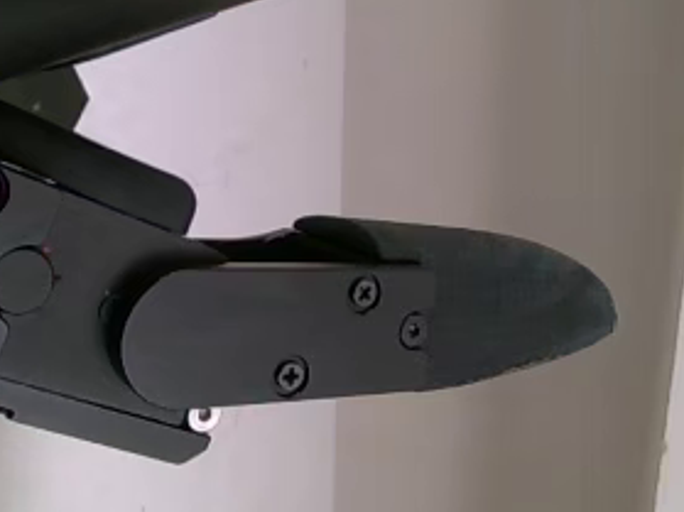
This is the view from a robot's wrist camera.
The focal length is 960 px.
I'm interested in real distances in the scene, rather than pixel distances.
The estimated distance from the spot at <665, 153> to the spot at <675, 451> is 139 mm.
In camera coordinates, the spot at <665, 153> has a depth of 463 mm.
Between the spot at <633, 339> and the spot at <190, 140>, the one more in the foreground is the spot at <190, 140>.
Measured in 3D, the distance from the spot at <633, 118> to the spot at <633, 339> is 112 mm.
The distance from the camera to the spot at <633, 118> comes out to 462 mm.
